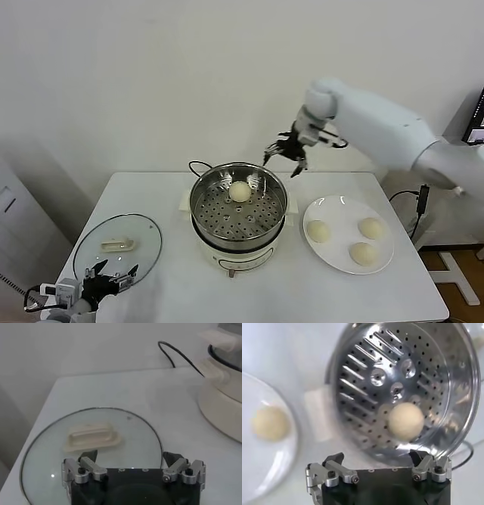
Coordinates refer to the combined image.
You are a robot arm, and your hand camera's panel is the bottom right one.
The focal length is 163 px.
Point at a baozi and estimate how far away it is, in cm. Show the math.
Pixel: (405, 420)
Edges: (397, 437), (414, 404)
Apparent span = sqrt((414 - 397)^2 + (437 - 404)^2) = 37 px
Physical span ≈ 7.6 cm
Depth = focal length * physical span / apparent span = 163 * 7.6 / 37 = 33.5 cm
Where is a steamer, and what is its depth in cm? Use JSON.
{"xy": [372, 377], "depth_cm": 32.9}
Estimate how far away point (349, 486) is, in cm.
14.3
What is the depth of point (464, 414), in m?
0.34
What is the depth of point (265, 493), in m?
0.42
